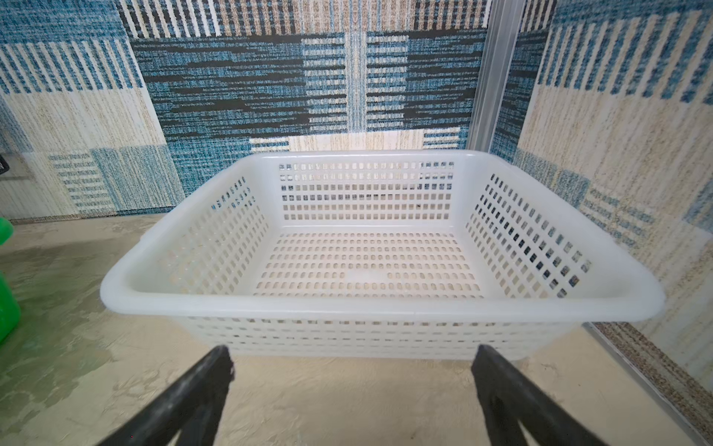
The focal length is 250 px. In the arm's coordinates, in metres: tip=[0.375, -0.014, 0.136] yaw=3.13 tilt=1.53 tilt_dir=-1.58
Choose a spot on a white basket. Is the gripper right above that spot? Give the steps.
White basket: at (392, 254)
Going straight down, the gripper lands: below the picture
Gap right in the picture ≈ 0.052 m
Gap up in the picture ≈ 0.207 m
Picture right, in the arm's axes = (cos(yaw), sin(yaw)) = (cos(3.13), sin(3.13)) = (-1.000, 0.012)
Picture up, in the arm's axes = (-sin(yaw), cos(yaw)) = (-0.012, -1.000)
Move = gap right × picture right + gap up × picture up = 0.052 × (-1.000, 0.012) + 0.207 × (-0.012, -1.000) = (-0.054, -0.206) m
New position = tip + move = (0.375, -0.014) + (-0.054, -0.206) = (0.321, -0.220) m
Length of the move = √((-0.054)² + (-0.206)²) = 0.213 m
Lined up (within 0.02 m)? 0.213 ≥ 0.02, so no
